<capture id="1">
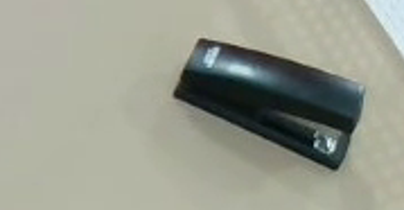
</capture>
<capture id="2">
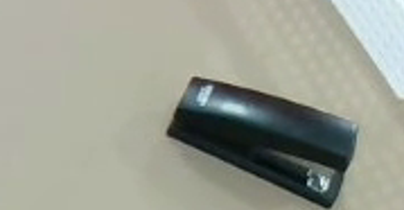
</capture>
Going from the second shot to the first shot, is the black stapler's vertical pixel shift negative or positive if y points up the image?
positive
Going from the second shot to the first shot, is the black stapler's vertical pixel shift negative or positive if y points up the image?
positive
